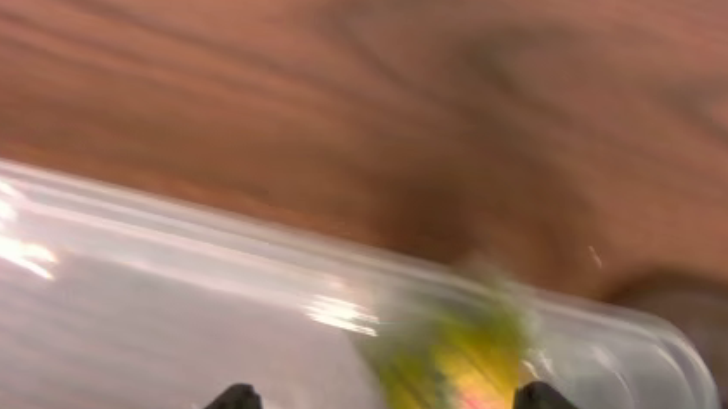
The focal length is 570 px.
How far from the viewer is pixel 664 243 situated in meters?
0.268

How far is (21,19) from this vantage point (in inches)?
12.09

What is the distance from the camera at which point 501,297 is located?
25.9 centimetres

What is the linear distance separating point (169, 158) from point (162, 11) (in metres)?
0.087

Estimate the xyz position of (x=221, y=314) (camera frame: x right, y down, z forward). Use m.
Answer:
(-0.063, 0.049, 0.252)

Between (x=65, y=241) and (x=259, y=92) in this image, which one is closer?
(x=65, y=241)

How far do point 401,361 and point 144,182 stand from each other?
0.492ft

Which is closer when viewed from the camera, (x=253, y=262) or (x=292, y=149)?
(x=253, y=262)

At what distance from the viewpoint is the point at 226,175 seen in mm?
279

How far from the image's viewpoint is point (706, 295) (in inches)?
10.09

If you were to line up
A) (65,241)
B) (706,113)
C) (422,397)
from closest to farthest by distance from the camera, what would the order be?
(422,397), (65,241), (706,113)

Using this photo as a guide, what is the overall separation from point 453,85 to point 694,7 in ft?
0.485

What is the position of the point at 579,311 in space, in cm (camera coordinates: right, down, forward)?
(10.0, 4.9, 25.6)

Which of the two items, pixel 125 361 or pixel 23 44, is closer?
pixel 125 361

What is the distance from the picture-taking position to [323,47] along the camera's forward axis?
302mm

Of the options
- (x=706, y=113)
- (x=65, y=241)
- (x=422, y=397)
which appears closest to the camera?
(x=422, y=397)

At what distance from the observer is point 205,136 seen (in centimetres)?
28.6

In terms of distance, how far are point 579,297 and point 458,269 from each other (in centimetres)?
5.8

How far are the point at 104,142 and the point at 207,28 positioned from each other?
0.081m

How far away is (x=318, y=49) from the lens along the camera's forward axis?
0.990ft

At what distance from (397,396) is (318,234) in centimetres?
8.2

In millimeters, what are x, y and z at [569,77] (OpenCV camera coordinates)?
(109, -68, 296)

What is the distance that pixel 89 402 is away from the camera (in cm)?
24.0
